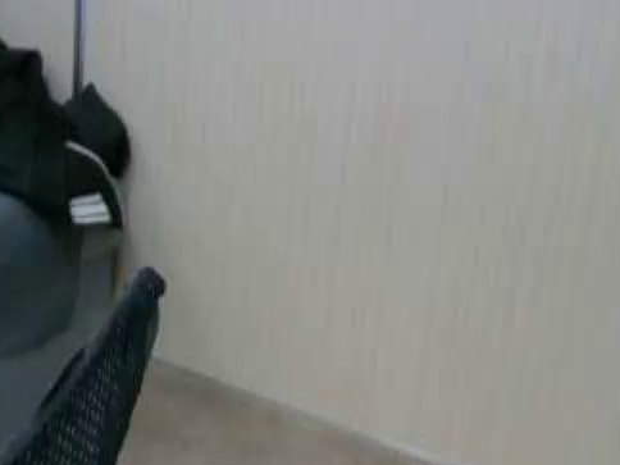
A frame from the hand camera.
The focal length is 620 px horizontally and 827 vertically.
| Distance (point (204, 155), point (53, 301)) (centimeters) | 33.0 |
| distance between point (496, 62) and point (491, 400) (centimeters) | 43.9 |
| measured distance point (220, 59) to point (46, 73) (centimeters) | 38.2 |
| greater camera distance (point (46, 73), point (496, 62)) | point (46, 73) |
